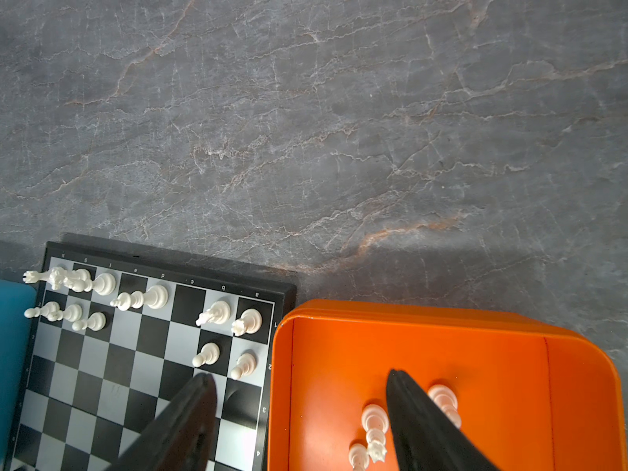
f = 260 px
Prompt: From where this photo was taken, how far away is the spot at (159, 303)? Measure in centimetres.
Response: 22.8 centimetres

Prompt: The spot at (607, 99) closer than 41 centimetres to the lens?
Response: Yes

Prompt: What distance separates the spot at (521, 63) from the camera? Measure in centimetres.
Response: 21.6 centimetres

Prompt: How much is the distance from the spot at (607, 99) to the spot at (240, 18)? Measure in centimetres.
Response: 31.9 centimetres

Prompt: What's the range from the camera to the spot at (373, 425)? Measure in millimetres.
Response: 195 millimetres

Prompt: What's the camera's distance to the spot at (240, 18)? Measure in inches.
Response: 10.6 inches

